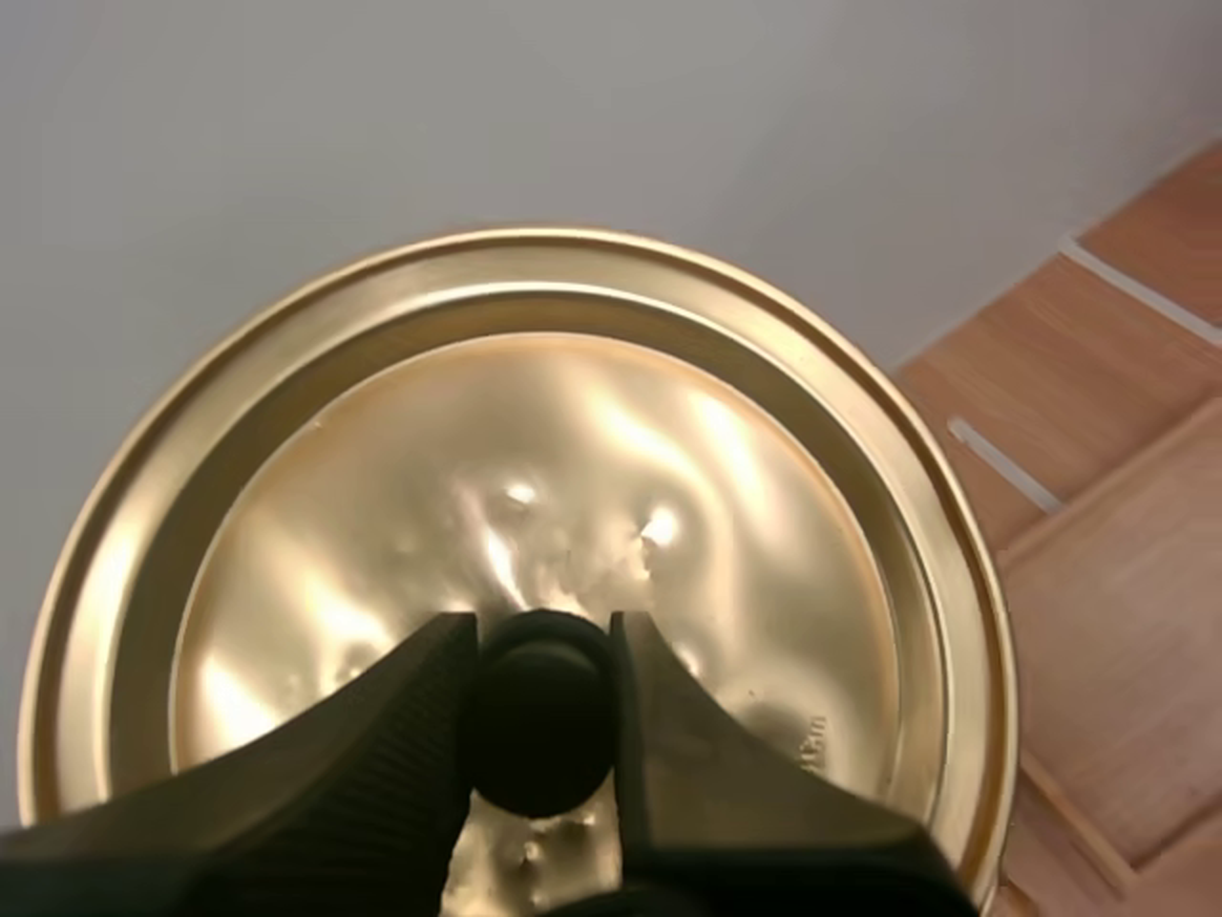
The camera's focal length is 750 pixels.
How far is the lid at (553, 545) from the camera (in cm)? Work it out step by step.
Physical size ≈ 17.1 cm
Edge pixels: (85, 506), (995, 583)
Apparent size = √((995 - 85)² + (583 - 506)²) = 913 px
Depth = focal length · physical size / apparent size = 750 · 17.1 / 913 = 14.0 cm
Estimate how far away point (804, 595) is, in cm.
15.0
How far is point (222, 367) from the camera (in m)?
0.145
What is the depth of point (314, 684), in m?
0.142
